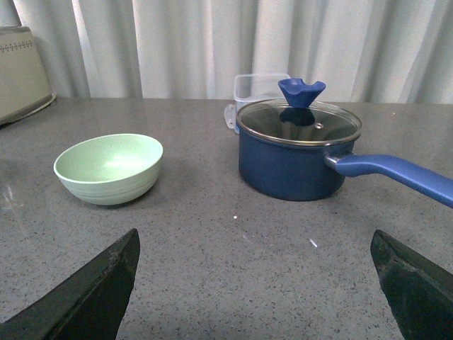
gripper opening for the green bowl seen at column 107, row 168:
11.8cm
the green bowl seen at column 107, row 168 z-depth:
42.5cm
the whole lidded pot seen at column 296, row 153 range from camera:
33.7cm
